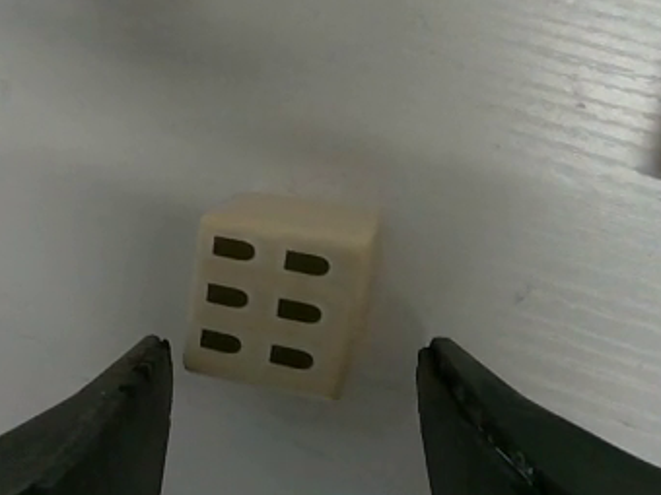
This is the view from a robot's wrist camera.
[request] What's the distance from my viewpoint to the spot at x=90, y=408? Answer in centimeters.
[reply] 10.5 cm
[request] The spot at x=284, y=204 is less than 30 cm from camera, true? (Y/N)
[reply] Y
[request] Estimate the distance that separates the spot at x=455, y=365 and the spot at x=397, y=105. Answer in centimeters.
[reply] 5.3 cm
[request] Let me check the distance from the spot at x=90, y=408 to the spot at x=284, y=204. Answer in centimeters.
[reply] 5.8 cm
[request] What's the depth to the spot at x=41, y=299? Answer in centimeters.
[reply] 17.0 cm
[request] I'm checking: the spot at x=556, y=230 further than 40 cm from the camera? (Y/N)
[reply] N
